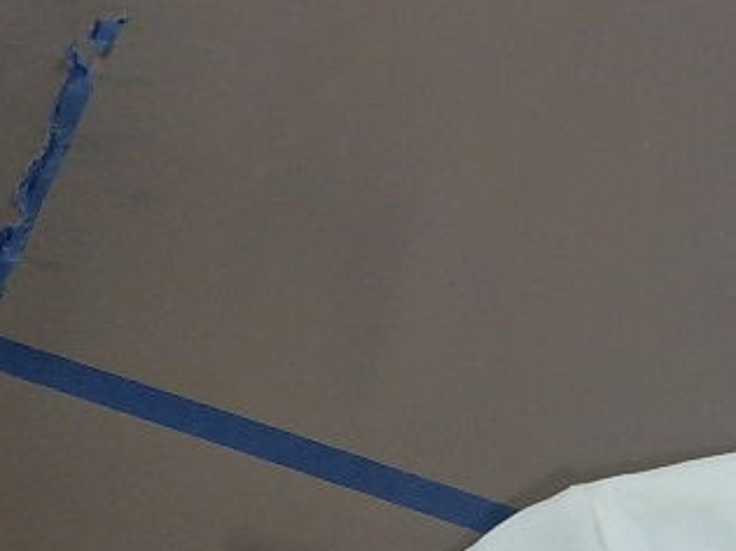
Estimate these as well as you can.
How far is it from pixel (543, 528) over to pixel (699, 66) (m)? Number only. 0.162
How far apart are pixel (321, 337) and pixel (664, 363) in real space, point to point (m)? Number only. 0.106
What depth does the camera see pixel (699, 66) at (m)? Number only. 0.360
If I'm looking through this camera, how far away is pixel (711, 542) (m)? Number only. 0.313
